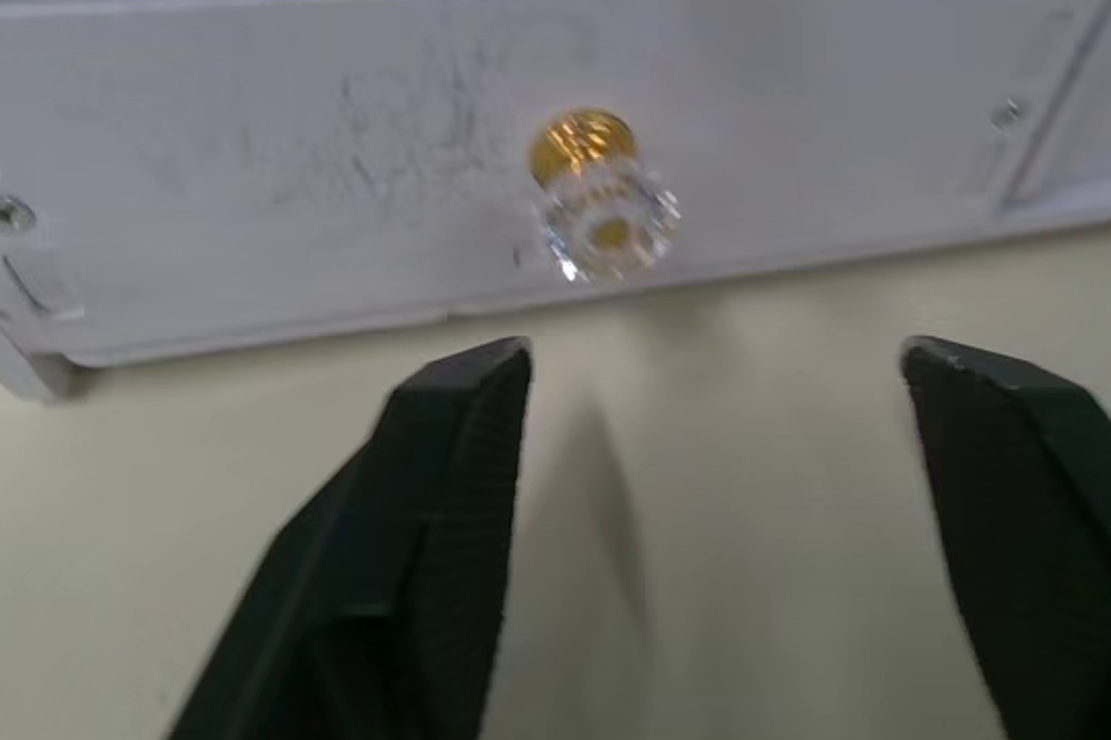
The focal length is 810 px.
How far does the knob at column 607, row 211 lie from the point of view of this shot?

0.10 meters

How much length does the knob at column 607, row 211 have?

0.02 meters

